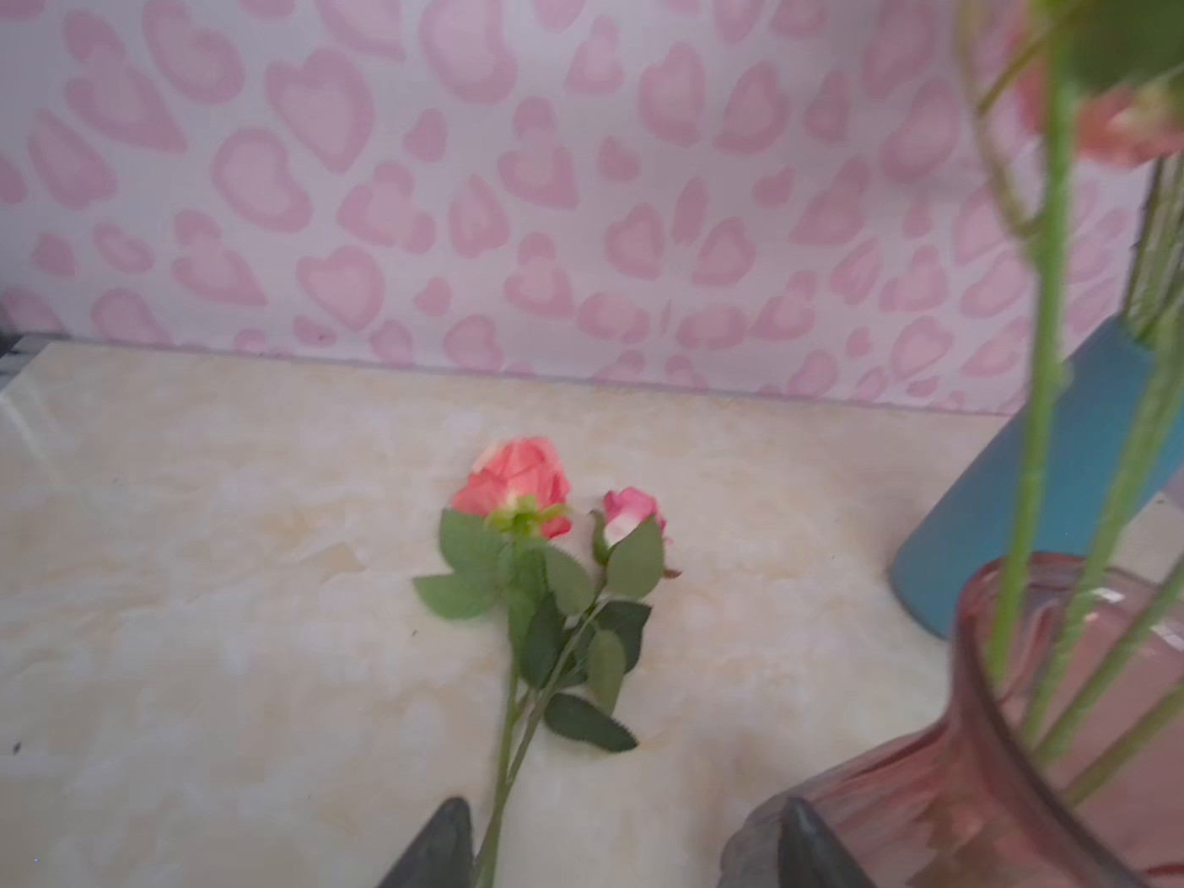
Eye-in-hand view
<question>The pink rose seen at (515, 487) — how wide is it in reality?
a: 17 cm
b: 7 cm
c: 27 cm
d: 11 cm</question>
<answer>b</answer>
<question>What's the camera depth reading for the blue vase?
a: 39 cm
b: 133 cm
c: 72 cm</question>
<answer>a</answer>
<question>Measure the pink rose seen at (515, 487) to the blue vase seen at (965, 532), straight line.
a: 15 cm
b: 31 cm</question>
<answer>b</answer>
